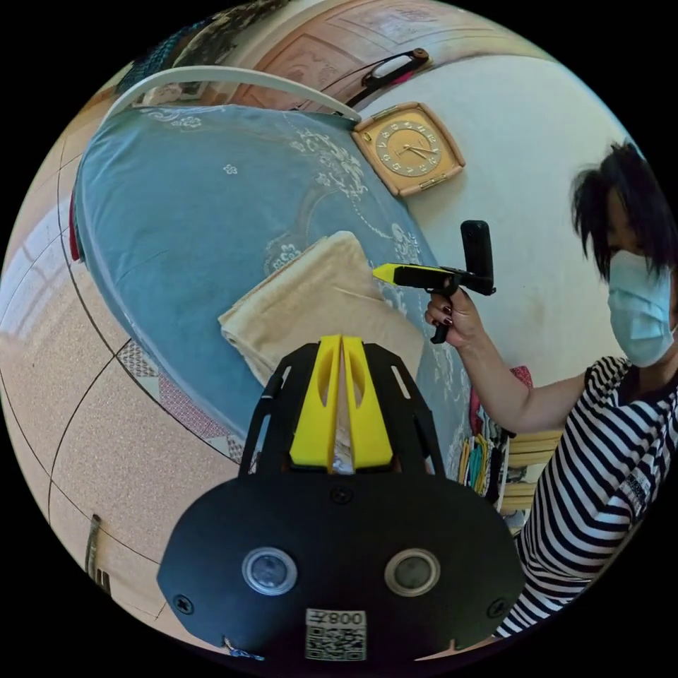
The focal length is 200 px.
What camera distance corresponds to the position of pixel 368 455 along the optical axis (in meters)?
0.063

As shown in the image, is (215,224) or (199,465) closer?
(215,224)

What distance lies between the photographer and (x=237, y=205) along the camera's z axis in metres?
0.152

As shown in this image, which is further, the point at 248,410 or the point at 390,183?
the point at 390,183

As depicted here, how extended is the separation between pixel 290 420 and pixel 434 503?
59 mm

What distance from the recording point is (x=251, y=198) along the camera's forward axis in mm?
164

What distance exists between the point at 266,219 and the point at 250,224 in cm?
2.3

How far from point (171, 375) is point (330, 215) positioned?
0.281 meters

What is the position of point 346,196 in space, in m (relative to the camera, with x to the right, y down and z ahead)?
(0.005, -0.271, 0.300)

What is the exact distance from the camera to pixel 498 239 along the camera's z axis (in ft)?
1.556

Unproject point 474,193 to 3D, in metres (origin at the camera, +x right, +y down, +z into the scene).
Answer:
(0.403, -0.466, 0.416)

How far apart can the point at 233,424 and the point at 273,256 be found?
0.157 meters

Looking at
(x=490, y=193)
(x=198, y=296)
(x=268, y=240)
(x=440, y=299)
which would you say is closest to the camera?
(x=198, y=296)

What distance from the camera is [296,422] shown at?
7.2 centimetres

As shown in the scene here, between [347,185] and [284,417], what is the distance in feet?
1.374

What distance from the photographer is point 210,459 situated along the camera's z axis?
1.387 ft

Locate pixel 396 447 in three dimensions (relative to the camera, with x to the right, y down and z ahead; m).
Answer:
(0.019, 0.037, 0.065)

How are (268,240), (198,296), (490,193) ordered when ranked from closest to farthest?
(198,296), (268,240), (490,193)

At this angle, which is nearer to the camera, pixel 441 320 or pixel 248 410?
pixel 248 410

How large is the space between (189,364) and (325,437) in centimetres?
11.4

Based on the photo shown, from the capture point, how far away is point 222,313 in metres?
0.136

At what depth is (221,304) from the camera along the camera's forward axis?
0.137 meters

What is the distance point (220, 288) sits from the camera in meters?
0.138
